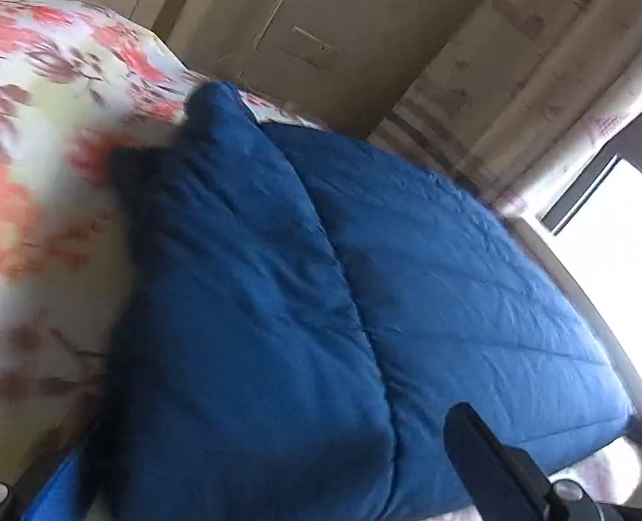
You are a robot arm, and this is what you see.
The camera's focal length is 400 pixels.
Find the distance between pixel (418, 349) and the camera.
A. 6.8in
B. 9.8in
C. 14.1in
A
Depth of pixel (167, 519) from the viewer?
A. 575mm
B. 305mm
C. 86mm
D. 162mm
C
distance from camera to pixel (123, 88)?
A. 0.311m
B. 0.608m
A
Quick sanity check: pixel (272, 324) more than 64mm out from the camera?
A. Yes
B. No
A
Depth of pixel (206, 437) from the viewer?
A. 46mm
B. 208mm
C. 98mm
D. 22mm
C
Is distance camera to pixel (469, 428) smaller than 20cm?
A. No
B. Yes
B
